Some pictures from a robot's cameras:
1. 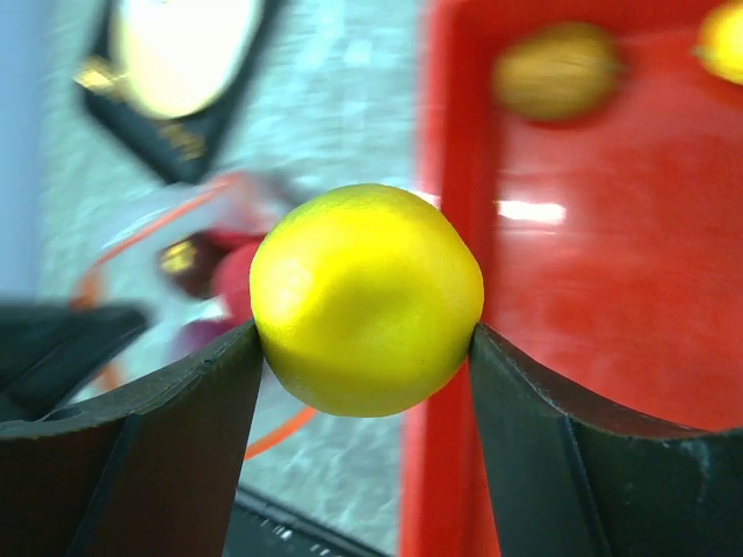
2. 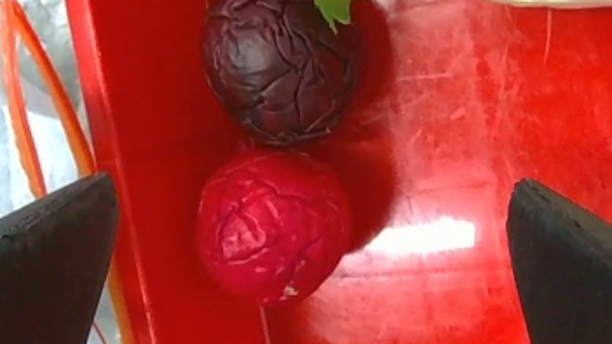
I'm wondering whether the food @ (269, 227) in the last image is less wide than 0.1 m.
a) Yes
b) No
a) Yes
